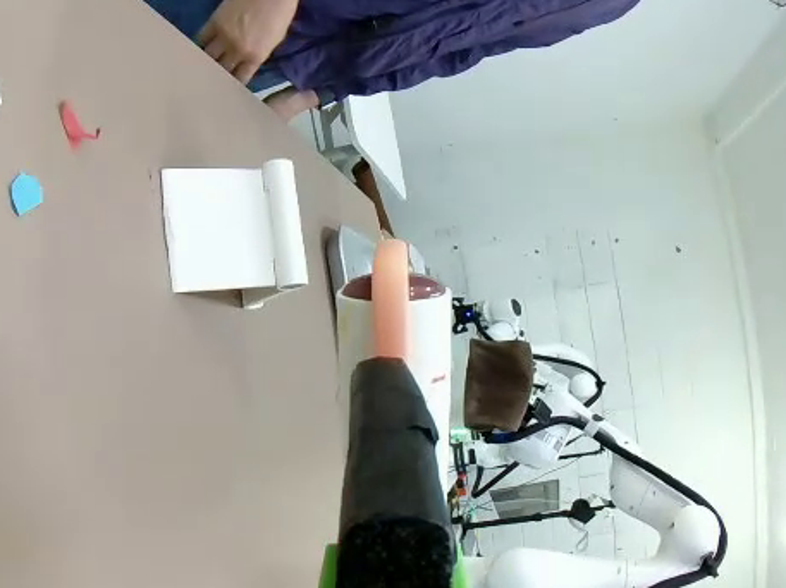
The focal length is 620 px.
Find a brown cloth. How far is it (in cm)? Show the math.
Location: (501, 367)
Endpoints: (495, 428), (501, 342)
Size in the image = sqrt((501 - 495)**2 + (428 - 342)**2) = 86 px
Actual size ~ 15.3 cm
Distance from the camera = focal length * actual size / size in the image = 620 * 15.3 / 86 = 110.3 cm
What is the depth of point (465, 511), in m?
2.863
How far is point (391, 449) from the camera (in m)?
0.130
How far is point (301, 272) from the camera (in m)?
0.503
